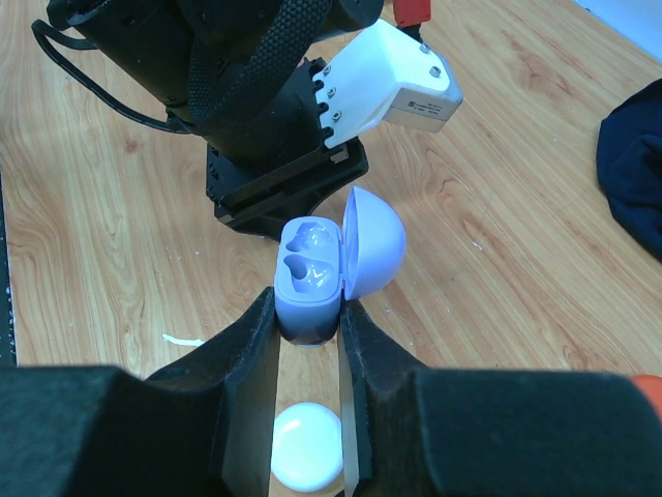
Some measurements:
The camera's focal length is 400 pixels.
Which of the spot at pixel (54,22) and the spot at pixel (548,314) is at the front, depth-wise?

The spot at pixel (54,22).

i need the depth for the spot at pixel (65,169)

36.9 centimetres from the camera.

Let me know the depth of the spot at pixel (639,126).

37.6 centimetres or so.

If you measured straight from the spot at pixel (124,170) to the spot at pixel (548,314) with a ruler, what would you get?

Around 38.2 centimetres.

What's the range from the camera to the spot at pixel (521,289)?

It's about 31.5 centimetres away.

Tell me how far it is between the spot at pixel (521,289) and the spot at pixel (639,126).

Straight line: 21.3 centimetres.

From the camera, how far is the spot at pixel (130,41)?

It's roughly 15.8 centimetres from the lens.

